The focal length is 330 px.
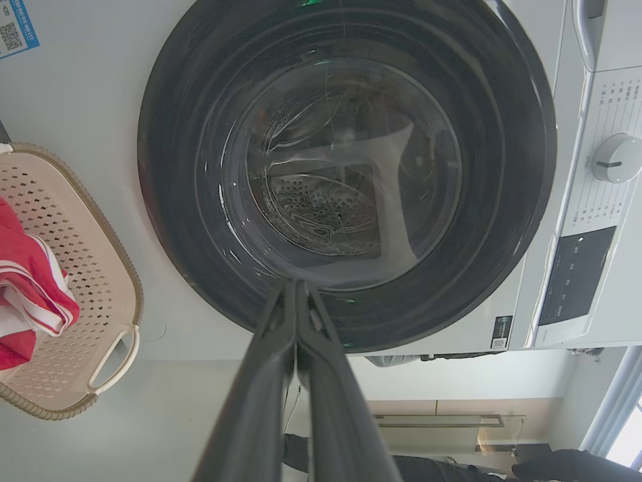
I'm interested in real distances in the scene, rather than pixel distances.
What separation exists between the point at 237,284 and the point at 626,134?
0.47m

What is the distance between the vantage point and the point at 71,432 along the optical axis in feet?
1.51

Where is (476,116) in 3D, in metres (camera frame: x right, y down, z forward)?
(0.156, -0.125, 0.340)

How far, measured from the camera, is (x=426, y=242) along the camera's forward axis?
1.358 feet

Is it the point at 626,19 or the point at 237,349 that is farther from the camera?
the point at 237,349

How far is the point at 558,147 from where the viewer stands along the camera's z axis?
36.3 centimetres

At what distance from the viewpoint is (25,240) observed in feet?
1.13

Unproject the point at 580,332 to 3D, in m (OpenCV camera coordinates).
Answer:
(0.381, 0.134, 0.484)

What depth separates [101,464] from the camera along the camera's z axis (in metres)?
0.51

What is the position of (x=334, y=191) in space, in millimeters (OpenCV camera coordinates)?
(18, -64, 438)

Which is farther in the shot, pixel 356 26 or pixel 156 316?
pixel 156 316

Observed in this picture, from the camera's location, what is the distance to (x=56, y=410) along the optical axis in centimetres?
33.3

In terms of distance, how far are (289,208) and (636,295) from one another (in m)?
0.50

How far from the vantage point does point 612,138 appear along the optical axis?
1.173 feet

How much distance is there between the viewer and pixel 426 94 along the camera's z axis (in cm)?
36.1

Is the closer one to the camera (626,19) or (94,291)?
(626,19)

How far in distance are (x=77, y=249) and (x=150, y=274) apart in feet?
0.32

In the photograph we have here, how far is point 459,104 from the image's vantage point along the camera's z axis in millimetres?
345

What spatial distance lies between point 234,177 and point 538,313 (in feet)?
1.49

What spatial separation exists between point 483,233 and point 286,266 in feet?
0.82

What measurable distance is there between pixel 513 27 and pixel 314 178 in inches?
9.79
